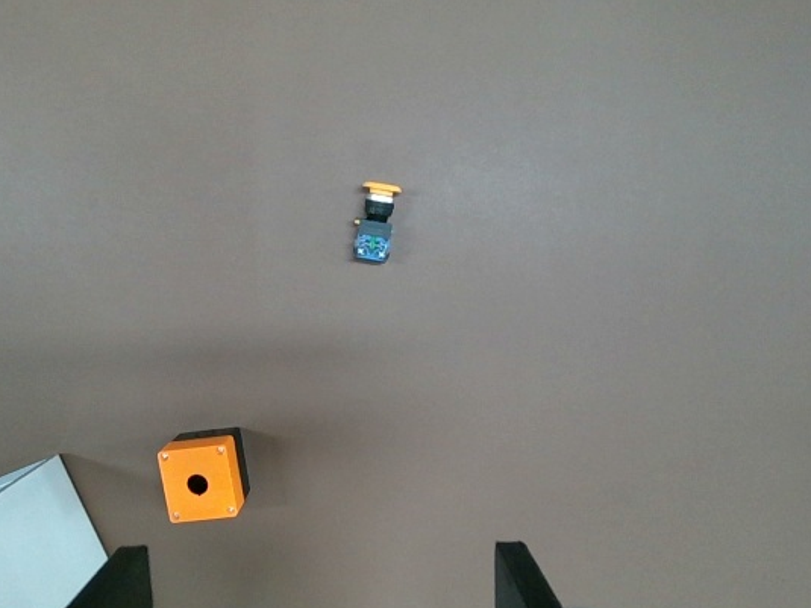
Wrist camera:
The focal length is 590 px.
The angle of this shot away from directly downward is 6°.
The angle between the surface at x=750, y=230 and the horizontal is 0°.
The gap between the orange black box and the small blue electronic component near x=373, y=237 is 22.0 centimeters.
